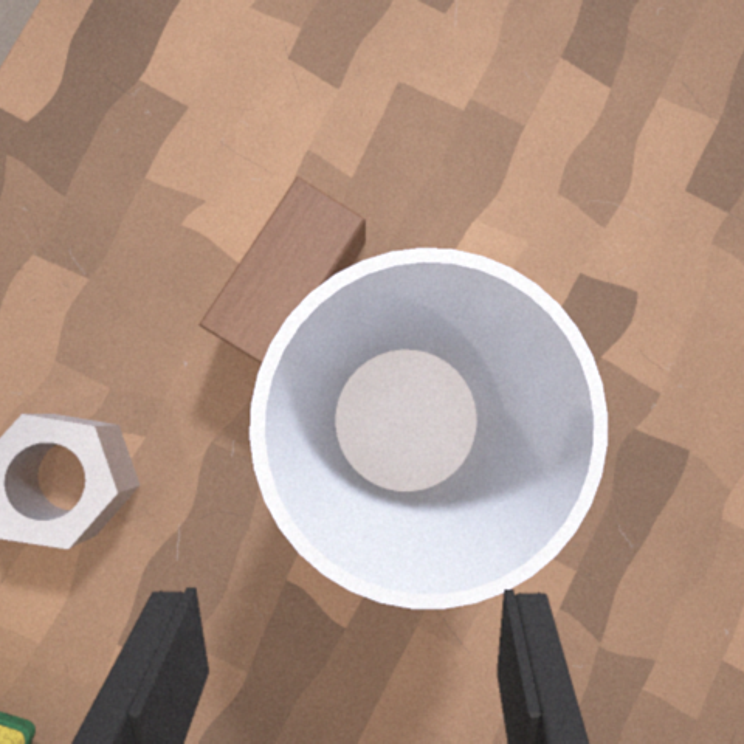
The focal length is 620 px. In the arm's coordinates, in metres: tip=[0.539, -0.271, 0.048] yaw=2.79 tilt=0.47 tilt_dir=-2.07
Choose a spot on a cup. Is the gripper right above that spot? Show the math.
Cup: at (428, 428)
Where the gripper would land: (356, 527)
Offset right in the picture ≈ 0.026 m
Offset up in the picture ≈ 0.035 m
Picture right, in the arm's axes = (cos(yaw), sin(yaw)) = (cos(2.79), sin(2.79)) = (-0.939, 0.344)
Picture up, in the arm's axes = (-sin(yaw), cos(yaw)) = (-0.344, -0.939)
Move = offset right · picture right + offset up · picture up = 0.026 · (-0.939, 0.344) + 0.035 · (-0.344, -0.939) = (-0.036, -0.024) m
New position = tip + move = (0.539, -0.271) + (-0.036, -0.024) = (0.503, -0.295) m
Distance to move = √((-0.036)² + (-0.024)²) = 0.043 m
Lined up (within 0.02 m)? 0.043 ≥ 0.02, so no
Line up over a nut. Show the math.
Nut: at (24, 493)
Where the gripper would land: (356, 527)
Offset right in the picture ≈ -0.107 m
Offset up in the picture ≈ 0.014 m
Picture right, in the arm's axes = (cos(yaw), sin(yaw)) = (cos(2.79), sin(2.79)) = (-0.939, 0.344)
Picture up, in the arm's axes = (-sin(yaw), cos(yaw)) = (-0.344, -0.939)
Move = offset right · picture right + offset up · picture up = -0.107 · (-0.939, 0.344) + 0.014 · (-0.344, -0.939) = (0.096, -0.050) m
New position = tip + move = (0.539, -0.271) + (0.096, -0.050) = (0.635, -0.321) m
Distance to move = √(0.096² + (-0.050)²) = 0.108 m
Already lined up (within 0.02 m)? 0.108 ≥ 0.02, so no
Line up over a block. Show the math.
Block: at (284, 267)
Where the gripper would land: (356, 527)
Offset right in the picture ≈ -0.023 m
Offset up in the picture ≈ 0.085 m
Picture right, in the arm's axes = (cos(yaw), sin(yaw)) = (cos(2.79), sin(2.79)) = (-0.939, 0.344)
Picture up, in the arm's axes = (-sin(yaw), cos(yaw)) = (-0.344, -0.939)
Move = offset right · picture right + offset up · picture up = -0.023 · (-0.939, 0.344) + 0.085 · (-0.344, -0.939) = (-0.008, -0.088) m
New position = tip + move = (0.539, -0.271) + (-0.008, -0.088) = (0.531, -0.359) m
Distance to move = √((-0.008)² + (-0.088)²) = 0.088 m
Already lined up (within 0.02 m)? 0.088 ≥ 0.02, so no
